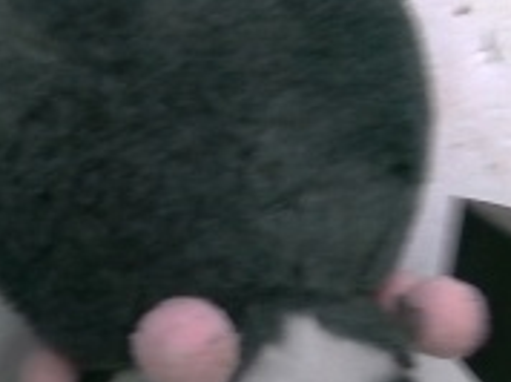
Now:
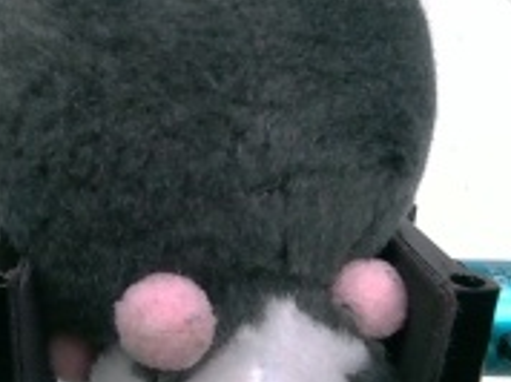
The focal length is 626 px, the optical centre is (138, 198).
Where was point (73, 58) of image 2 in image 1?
moved
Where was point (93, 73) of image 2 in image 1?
moved
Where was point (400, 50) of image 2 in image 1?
on the gripper
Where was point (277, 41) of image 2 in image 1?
moved
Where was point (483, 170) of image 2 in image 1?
out of view
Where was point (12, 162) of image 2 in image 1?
on the gripper
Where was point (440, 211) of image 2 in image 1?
out of view
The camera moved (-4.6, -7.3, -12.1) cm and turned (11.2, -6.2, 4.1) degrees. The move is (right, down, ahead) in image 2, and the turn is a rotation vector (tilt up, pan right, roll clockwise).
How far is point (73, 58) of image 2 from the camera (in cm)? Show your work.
In image 1: it moved, so can't triangulate
Depth ≈ 5.8 cm
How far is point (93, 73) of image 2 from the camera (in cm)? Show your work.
In image 1: it moved, so can't triangulate
Depth ≈ 5.7 cm
